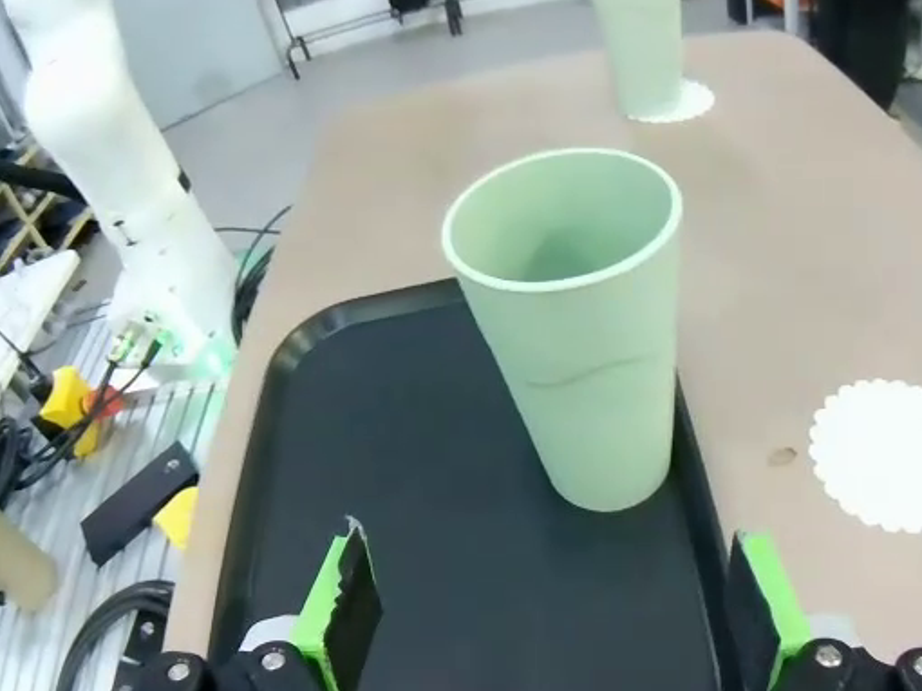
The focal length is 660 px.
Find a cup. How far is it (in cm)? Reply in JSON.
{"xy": [583, 324], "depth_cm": 21.0}
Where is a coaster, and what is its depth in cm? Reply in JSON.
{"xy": [893, 453], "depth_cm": 31.0}
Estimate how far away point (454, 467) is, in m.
0.356
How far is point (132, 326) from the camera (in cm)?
65.7
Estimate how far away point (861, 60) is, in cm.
178.8
